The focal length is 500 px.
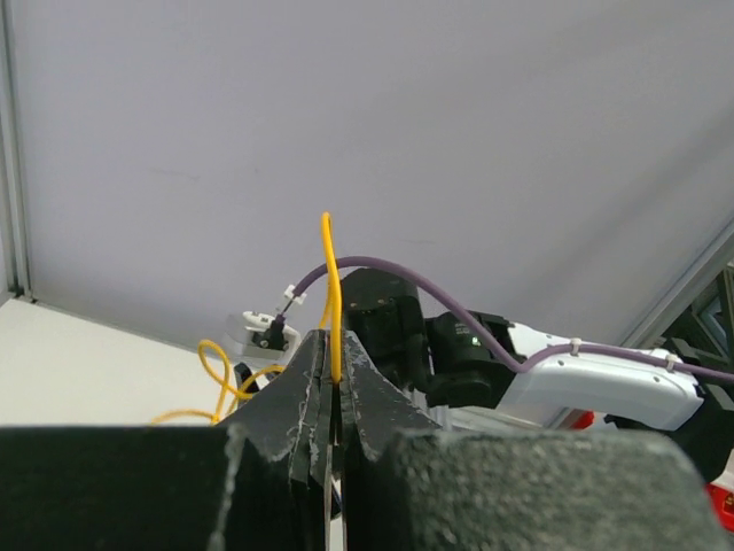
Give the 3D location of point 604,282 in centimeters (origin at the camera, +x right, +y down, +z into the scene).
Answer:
(36.0, 1.2, 77.2)

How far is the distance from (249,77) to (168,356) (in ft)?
1.526

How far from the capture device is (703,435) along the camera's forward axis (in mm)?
437

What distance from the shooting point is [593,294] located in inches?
30.94

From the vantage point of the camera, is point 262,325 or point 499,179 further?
point 499,179

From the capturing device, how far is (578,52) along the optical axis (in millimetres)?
601

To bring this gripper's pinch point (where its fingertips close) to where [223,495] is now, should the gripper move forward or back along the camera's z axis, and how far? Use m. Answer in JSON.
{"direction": "back", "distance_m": 0.118}

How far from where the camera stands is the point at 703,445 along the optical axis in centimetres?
44.2

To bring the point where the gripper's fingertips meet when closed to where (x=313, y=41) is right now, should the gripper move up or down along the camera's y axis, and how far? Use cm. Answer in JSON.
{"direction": "up", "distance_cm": 30.7}

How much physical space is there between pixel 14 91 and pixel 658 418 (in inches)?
34.22

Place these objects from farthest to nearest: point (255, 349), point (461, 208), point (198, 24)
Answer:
point (461, 208), point (198, 24), point (255, 349)

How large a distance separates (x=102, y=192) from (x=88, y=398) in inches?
12.29

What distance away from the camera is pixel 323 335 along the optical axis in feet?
0.439

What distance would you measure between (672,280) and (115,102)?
2.767 feet

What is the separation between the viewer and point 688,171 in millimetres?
669

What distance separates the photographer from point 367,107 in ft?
2.142

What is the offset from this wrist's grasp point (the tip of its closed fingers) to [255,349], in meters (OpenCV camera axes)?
(-0.076, 0.036, 0.225)

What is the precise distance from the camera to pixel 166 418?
0.722 metres

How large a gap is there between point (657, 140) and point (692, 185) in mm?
85

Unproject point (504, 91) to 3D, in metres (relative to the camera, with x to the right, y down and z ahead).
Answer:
(0.170, -0.230, 0.631)

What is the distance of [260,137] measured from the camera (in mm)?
683

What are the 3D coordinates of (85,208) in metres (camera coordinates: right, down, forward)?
(-0.447, -0.106, 0.763)

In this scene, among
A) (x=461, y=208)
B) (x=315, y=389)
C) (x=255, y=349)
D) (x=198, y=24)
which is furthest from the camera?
(x=461, y=208)

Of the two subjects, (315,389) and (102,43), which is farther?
(102,43)

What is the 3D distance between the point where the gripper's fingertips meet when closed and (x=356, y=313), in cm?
25.6

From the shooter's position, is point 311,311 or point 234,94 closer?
point 234,94

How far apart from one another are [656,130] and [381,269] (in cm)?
44.9
